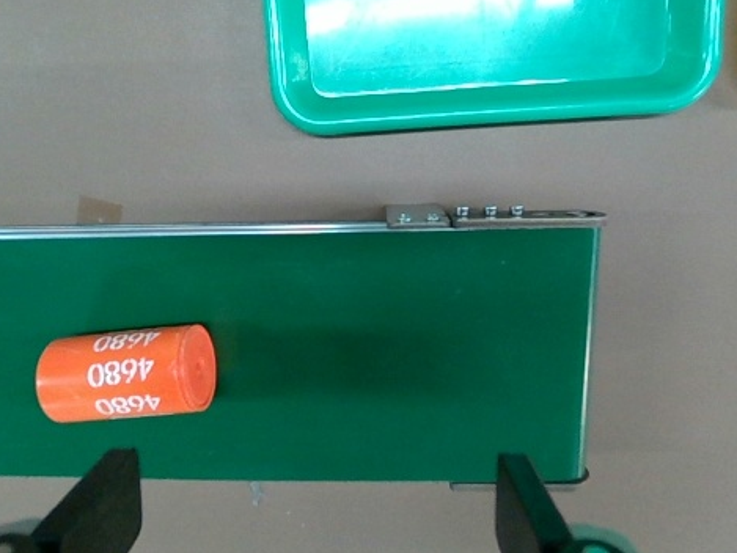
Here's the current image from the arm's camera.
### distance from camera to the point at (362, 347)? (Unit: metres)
about 0.337 m

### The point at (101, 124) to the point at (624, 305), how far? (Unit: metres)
about 0.355 m

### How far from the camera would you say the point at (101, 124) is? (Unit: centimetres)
about 38.0 cm

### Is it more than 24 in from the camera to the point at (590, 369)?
nope

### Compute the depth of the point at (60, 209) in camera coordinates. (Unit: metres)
about 0.397 m

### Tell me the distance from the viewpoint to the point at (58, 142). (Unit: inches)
about 15.1 in

